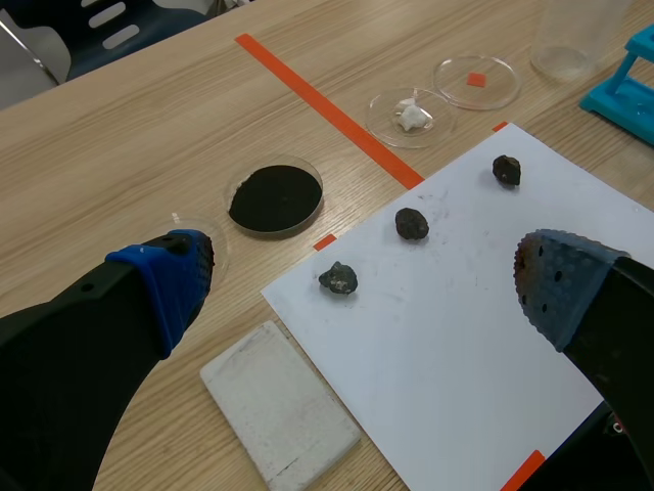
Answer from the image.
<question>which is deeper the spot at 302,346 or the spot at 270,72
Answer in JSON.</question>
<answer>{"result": "spot at 270,72"}</answer>
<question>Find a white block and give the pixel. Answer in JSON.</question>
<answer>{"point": [278, 400]}</answer>
